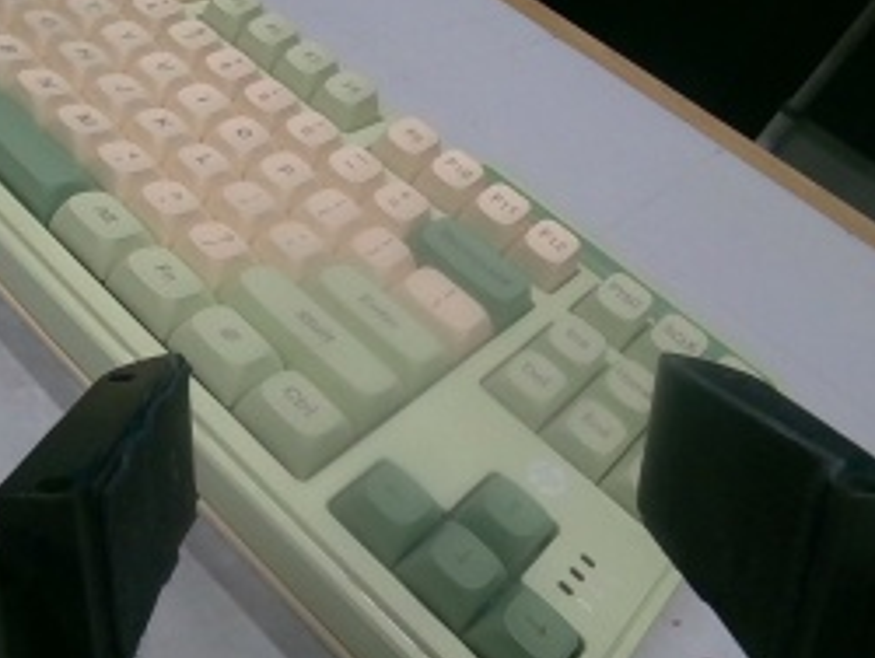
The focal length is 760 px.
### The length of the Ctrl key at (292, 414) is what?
2.2 cm

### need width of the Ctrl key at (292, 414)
1.5 cm

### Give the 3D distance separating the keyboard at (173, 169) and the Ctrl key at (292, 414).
8.9 cm

